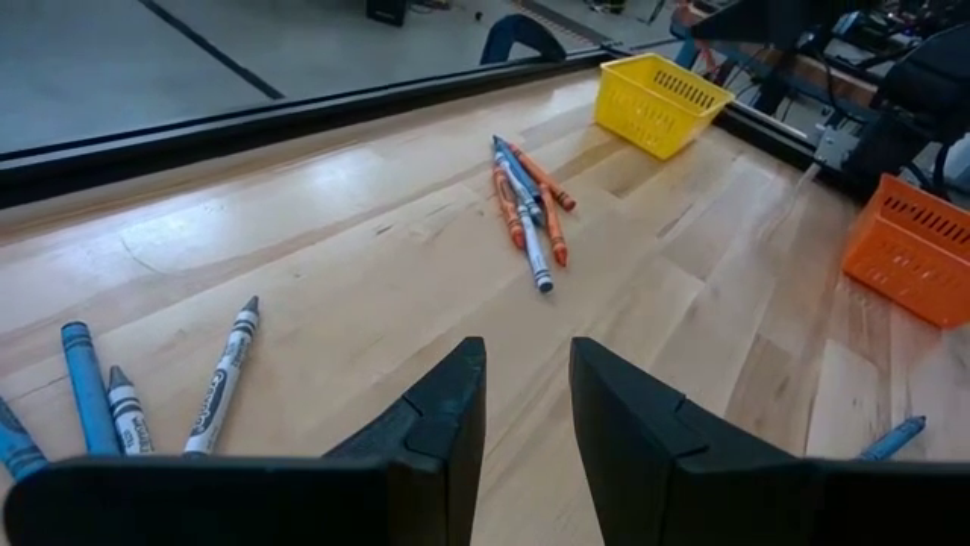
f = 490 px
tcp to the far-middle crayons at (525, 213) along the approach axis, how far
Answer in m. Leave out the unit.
0.238
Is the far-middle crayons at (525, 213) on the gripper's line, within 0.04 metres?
yes
